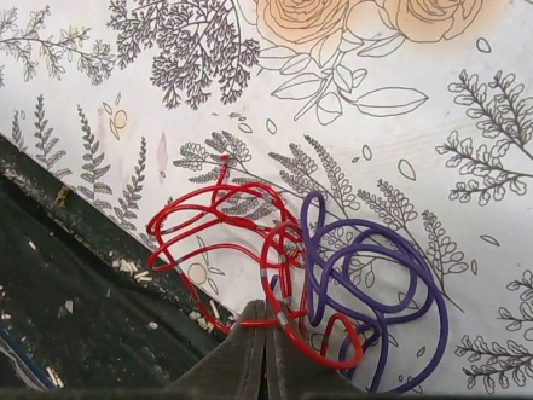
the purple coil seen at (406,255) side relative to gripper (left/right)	Right
